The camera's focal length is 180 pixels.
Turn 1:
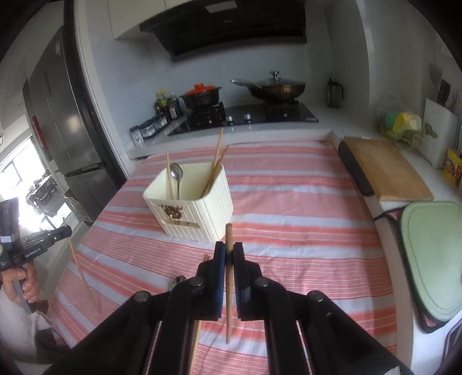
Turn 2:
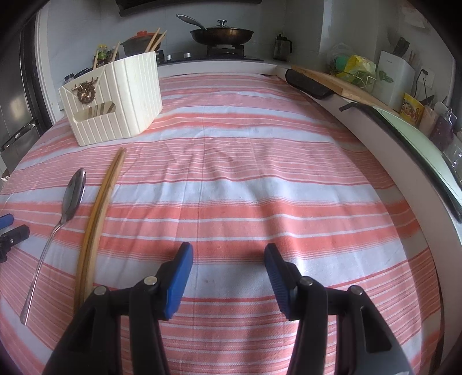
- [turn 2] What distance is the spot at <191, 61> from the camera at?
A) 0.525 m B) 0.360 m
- A)
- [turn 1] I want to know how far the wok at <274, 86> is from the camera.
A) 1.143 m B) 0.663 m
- B)
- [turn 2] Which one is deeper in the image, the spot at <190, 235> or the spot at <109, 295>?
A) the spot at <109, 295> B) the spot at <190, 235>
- B)
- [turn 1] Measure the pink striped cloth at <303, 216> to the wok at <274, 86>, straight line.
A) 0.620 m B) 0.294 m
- A)
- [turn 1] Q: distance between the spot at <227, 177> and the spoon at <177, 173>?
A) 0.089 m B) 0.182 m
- B)
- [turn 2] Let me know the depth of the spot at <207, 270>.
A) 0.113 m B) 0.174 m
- A)
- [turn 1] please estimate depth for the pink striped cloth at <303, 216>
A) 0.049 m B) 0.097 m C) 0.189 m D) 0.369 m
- D)
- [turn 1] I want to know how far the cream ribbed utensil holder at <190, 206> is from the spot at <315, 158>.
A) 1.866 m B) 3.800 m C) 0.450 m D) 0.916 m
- C)
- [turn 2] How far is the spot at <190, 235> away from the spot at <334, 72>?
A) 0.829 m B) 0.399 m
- A)
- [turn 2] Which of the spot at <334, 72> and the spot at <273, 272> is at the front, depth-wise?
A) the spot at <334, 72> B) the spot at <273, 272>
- B)
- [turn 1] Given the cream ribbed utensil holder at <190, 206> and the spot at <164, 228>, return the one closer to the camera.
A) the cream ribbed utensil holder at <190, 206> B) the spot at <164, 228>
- A)
